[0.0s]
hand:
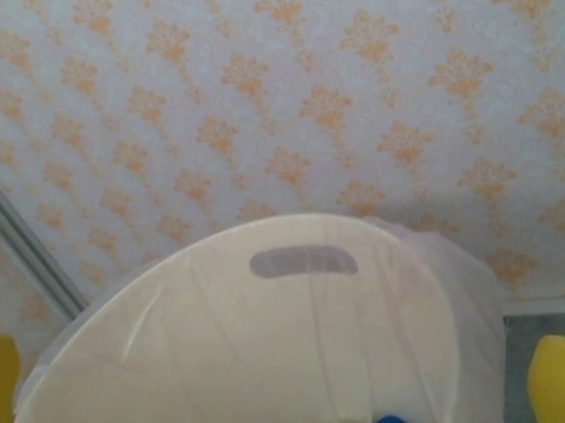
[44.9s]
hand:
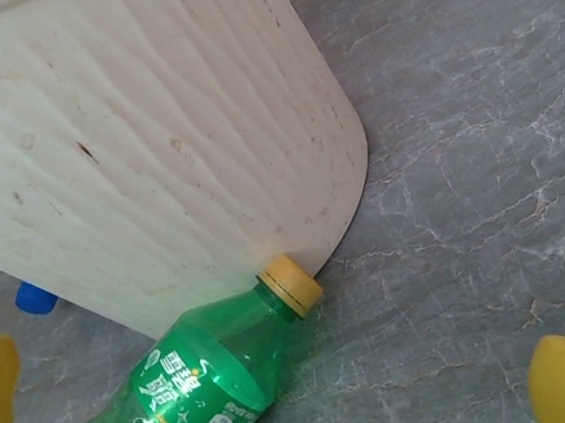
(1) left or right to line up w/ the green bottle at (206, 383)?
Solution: left
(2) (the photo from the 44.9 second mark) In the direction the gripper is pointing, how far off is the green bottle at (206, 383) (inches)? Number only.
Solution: 3.6
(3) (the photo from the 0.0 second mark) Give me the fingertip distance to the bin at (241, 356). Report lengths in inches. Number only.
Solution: 13.9
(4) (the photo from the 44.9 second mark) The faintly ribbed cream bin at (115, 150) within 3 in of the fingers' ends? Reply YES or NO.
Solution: NO
